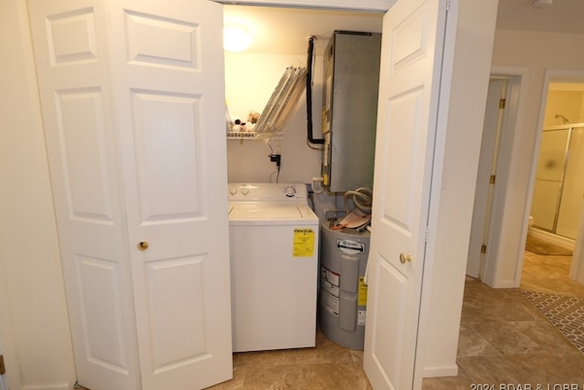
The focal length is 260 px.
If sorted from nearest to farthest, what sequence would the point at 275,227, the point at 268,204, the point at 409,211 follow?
1. the point at 409,211
2. the point at 275,227
3. the point at 268,204

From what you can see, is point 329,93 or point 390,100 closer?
point 390,100

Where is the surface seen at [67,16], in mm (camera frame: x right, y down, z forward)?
(-940, -751, 1115)

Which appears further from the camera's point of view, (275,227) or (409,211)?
(275,227)

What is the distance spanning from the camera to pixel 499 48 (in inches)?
84.1

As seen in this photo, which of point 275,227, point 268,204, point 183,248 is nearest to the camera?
point 183,248

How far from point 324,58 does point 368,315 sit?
6.34 feet

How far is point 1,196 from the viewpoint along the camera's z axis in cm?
126

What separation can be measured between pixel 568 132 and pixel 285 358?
15.8ft

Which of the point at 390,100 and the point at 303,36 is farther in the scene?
the point at 303,36

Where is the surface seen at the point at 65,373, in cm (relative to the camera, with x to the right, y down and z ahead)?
(-121, 96, 144)

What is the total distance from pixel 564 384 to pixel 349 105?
2.13m

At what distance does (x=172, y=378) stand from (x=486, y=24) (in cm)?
241

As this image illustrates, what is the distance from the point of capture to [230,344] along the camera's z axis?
1509 millimetres

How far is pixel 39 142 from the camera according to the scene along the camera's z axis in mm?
1243

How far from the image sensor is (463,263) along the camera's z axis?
143 cm

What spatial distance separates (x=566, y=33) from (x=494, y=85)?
1.93ft

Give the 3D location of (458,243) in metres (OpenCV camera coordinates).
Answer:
(0.92, 0.27, 1.41)

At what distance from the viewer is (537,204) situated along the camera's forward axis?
4092mm

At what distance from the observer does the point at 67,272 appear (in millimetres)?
1362

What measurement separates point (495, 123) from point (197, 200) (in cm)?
276

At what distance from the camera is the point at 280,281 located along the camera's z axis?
1.69m

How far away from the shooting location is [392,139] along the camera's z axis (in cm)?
122
